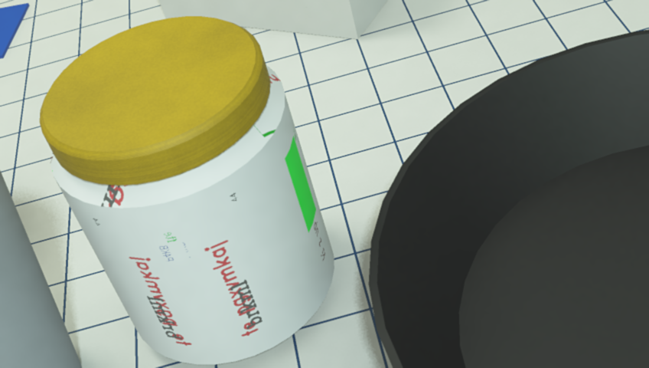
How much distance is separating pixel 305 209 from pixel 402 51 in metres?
0.178

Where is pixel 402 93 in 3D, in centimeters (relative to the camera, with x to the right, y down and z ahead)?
(3.9, -4.6, 48.5)

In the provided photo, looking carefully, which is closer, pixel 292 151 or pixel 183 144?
pixel 183 144

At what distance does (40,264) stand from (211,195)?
0.535ft

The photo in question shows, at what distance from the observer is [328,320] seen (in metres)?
0.384

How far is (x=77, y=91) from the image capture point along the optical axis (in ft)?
1.117

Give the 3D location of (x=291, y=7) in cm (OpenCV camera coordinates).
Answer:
(-1.9, -9.9, 53.6)

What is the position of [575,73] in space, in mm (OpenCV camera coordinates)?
(107, -47, 407)

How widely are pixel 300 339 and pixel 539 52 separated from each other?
204 millimetres

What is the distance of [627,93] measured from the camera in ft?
1.342

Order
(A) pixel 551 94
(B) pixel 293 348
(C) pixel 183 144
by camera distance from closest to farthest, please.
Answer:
1. (C) pixel 183 144
2. (B) pixel 293 348
3. (A) pixel 551 94

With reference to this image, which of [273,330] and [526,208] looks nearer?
[273,330]

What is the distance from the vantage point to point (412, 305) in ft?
1.128

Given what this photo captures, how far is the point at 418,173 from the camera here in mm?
377

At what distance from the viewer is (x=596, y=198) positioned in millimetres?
397

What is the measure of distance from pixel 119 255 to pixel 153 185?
38 millimetres

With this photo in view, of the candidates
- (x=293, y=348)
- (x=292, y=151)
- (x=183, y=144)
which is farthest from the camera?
(x=293, y=348)

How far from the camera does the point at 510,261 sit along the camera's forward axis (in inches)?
15.01

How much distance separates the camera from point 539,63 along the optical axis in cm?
40.5

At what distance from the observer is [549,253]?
1.247 feet

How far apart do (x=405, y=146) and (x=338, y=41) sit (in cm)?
10.5

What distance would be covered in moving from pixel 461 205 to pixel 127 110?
142 mm
